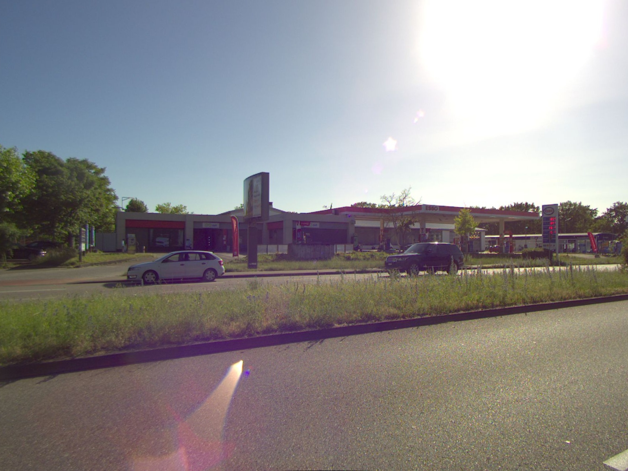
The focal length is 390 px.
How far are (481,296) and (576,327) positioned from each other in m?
1.94

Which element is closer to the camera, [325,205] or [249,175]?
[249,175]

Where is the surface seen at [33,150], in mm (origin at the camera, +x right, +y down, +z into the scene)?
(-29476, -8572, 42044)

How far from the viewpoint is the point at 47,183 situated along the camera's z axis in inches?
1148

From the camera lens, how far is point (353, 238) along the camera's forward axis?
157 ft

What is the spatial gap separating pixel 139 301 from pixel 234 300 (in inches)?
60.2

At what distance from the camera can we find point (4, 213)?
2753cm

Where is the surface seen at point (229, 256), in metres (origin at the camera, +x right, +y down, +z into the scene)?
(-4.11, 0.97, 19.06)

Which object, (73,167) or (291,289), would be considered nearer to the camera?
(291,289)

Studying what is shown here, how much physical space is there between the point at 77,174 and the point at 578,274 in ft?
116

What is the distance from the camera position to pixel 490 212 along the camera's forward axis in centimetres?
5137

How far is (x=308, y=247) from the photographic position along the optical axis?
3468 centimetres

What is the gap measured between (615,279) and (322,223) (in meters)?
37.0

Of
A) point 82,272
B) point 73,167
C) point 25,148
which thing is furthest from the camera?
point 25,148

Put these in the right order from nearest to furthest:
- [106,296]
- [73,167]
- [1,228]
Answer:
[106,296]
[1,228]
[73,167]

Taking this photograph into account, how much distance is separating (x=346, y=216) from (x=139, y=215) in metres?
24.2

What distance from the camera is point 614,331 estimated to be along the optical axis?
6.02 metres

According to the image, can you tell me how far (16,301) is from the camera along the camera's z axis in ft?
22.7

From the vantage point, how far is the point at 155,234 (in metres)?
45.8

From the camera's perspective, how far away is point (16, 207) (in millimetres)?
26981

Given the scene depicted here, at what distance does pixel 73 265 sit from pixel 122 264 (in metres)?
2.51

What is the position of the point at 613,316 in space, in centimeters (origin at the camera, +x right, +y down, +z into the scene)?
(583, 151, 727)

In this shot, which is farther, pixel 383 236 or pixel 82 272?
pixel 383 236
